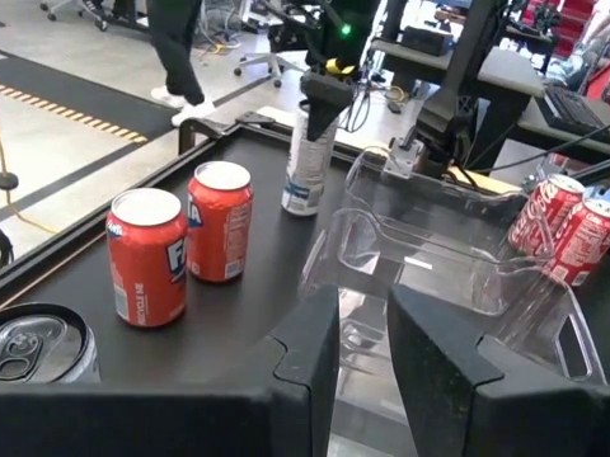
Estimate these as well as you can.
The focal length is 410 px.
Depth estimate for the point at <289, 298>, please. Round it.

Around 47 cm.

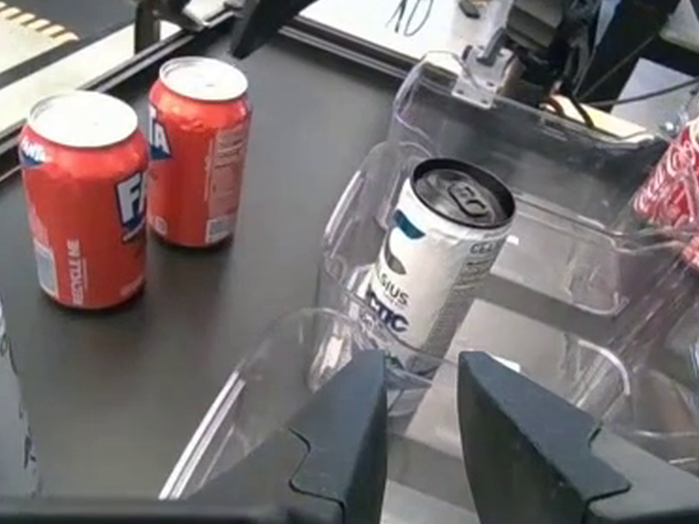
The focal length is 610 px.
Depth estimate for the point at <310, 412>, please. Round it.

Around 8 cm.

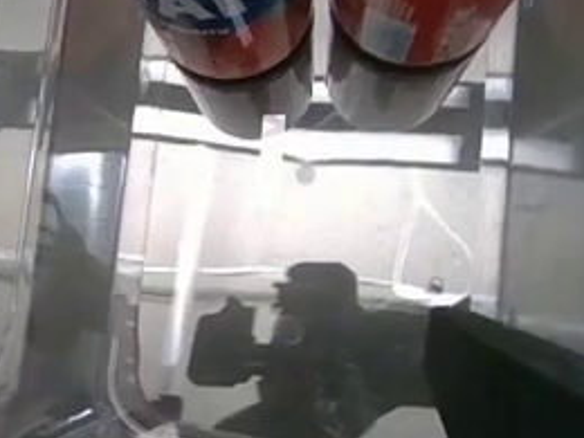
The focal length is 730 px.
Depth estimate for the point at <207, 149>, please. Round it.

Around 30 cm.

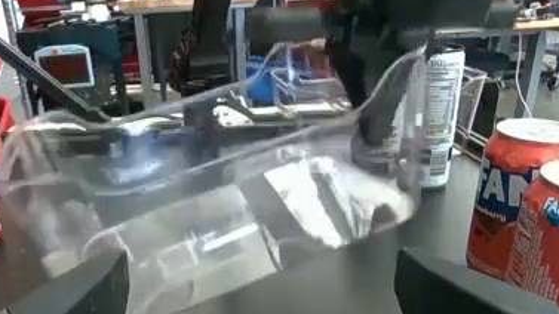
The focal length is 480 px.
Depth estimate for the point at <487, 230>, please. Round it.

Around 39 cm.

